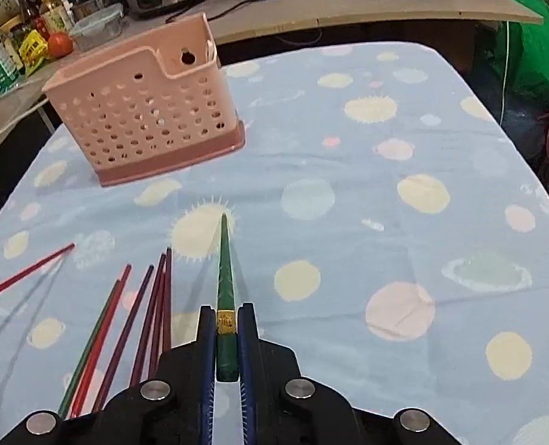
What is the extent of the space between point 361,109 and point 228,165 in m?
0.168

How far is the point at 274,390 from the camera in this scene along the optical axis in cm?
7.5

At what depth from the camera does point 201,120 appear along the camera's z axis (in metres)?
0.374

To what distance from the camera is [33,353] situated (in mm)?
268

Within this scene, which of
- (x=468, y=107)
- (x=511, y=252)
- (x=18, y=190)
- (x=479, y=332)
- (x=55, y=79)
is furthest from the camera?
(x=18, y=190)

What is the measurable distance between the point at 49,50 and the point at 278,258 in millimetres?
960

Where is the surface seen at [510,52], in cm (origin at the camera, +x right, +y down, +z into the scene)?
(59.2, -41.1, 69.8)

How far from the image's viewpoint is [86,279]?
0.317 metres

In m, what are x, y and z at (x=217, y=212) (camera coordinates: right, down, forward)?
(-0.053, -0.009, 0.338)

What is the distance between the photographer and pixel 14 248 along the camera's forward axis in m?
0.374

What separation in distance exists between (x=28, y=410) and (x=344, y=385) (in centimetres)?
25.4

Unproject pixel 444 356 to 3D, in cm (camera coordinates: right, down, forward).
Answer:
(11.2, 8.5, 21.0)

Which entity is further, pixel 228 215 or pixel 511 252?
pixel 228 215

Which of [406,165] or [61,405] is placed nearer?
[61,405]

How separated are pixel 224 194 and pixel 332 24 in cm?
44.0

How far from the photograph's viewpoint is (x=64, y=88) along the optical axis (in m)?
0.316

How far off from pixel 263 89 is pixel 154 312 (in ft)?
1.123

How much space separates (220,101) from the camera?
0.363 metres

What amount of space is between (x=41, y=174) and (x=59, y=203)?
0.122 m

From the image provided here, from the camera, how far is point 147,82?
32.7 centimetres

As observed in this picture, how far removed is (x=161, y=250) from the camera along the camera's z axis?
1.062 feet

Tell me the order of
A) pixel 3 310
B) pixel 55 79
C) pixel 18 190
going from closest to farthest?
1. pixel 3 310
2. pixel 55 79
3. pixel 18 190

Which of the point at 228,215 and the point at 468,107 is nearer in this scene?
the point at 228,215
